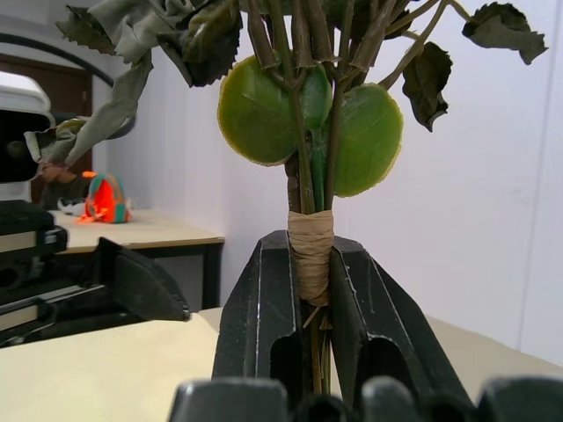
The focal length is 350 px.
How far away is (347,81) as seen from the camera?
8.4 cm

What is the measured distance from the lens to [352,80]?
8.5 centimetres

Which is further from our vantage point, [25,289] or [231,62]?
[25,289]

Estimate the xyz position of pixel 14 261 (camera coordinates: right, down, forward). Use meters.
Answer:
(-0.109, 0.021, 0.142)

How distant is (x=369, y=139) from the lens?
0.287 feet

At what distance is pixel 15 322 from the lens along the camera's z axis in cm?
14.1

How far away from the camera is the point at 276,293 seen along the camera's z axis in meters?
0.065

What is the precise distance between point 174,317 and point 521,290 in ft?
1.856

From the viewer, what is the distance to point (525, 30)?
103mm

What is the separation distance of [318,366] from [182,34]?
0.085 meters

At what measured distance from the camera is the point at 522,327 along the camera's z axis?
520mm

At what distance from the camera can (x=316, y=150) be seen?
3.33 inches

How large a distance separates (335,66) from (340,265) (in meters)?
0.047

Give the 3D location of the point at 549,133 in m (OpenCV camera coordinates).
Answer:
(0.393, -0.112, 0.495)

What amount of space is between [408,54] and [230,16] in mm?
57

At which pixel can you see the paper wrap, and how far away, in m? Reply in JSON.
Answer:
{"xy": [310, 255], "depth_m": 0.082}

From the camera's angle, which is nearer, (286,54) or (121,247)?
(286,54)

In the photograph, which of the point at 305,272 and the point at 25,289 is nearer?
the point at 305,272
